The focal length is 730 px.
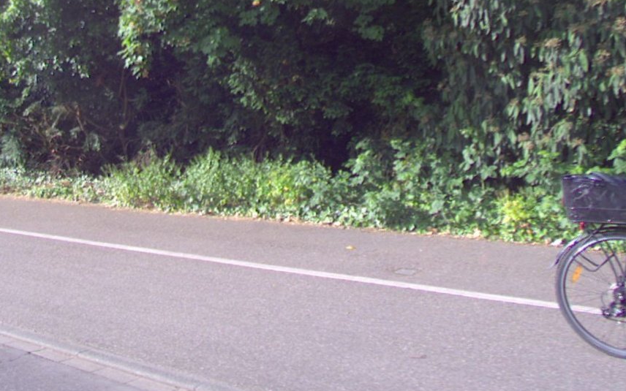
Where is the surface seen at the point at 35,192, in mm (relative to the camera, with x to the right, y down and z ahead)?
(-5304, 4, 13455)

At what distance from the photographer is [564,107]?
793 cm

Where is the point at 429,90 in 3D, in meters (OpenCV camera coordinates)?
(1.46, -1.32, 9.82)

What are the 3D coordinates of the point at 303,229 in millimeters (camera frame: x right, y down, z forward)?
(-130, 392, 8894)

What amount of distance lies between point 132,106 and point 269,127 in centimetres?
358

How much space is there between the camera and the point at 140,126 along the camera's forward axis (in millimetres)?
13683

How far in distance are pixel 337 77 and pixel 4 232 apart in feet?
16.7

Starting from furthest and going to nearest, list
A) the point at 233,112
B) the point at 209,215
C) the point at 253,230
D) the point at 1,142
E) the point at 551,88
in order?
1. the point at 1,142
2. the point at 233,112
3. the point at 209,215
4. the point at 253,230
5. the point at 551,88

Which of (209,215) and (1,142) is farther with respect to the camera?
(1,142)

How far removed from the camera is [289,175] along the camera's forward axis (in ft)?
34.2

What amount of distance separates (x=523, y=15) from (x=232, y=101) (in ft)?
18.0

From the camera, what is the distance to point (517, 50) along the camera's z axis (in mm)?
8302

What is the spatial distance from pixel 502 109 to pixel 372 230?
2021mm

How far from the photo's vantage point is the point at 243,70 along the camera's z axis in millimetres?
10284

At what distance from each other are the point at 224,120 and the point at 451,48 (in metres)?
4.69

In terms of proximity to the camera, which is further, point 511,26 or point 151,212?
point 151,212

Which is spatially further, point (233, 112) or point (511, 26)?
point (233, 112)

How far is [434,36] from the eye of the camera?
906 cm

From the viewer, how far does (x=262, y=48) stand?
10.3 m

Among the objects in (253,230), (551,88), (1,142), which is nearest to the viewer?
(551,88)

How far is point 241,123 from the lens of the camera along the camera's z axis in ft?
36.0

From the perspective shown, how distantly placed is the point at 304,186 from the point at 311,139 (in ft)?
5.34

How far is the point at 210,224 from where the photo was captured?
952 cm
